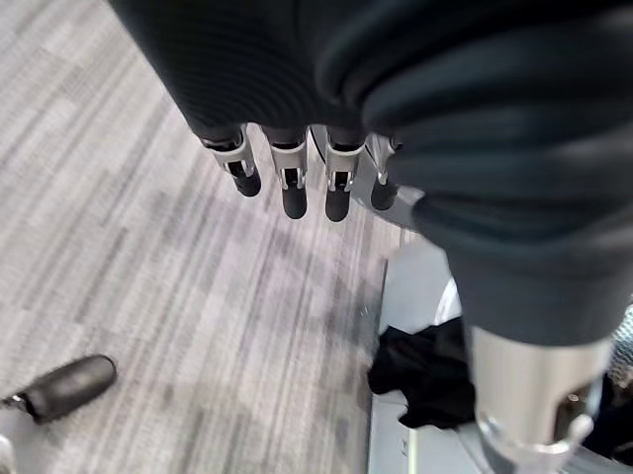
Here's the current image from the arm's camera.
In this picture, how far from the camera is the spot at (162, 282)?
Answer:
About 49.3 centimetres.
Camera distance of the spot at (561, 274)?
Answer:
About 5.2 centimetres.
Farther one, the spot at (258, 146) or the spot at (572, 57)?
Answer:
The spot at (258, 146).
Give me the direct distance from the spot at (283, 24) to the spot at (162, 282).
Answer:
About 51.3 centimetres.
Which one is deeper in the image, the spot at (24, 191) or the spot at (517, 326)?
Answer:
The spot at (24, 191).
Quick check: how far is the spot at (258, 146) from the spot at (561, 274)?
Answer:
About 69.2 centimetres.
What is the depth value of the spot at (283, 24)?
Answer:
About 5.1 centimetres.
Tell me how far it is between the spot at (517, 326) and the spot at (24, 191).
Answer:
About 60.0 centimetres.
